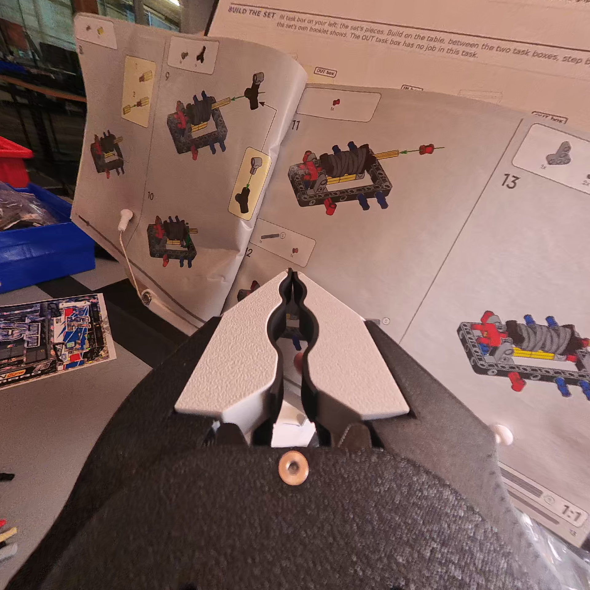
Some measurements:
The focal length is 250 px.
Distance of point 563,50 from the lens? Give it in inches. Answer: 5.1 inches
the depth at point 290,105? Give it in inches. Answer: 6.3 inches
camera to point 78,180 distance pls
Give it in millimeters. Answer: 285 millimeters
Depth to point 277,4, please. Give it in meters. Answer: 0.180 meters
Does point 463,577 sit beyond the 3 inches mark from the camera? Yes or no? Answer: no
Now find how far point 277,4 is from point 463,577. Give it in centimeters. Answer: 29.4 centimeters
